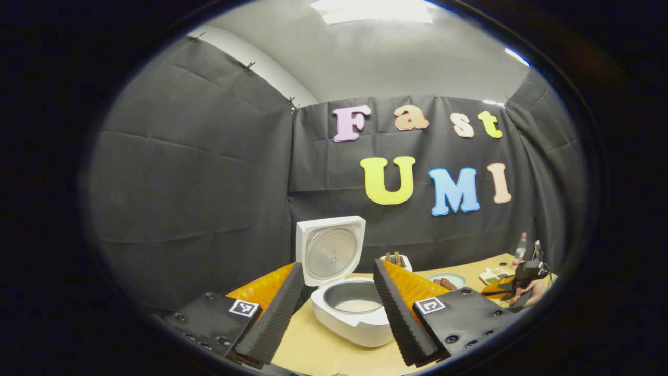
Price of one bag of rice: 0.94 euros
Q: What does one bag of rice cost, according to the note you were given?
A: One bag of rice costs 0.94 euros.
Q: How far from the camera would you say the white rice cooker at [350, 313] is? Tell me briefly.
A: Roughly 0.359 metres from the viewpoint.
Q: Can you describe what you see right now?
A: Between my gripper's two jaws I see an open white rice cooker on a light wooden table, with colourful letters hanging on a black cloth backdrop behind it.
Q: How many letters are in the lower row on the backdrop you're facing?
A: Three letters.
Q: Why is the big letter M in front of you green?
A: It's blue, not green.
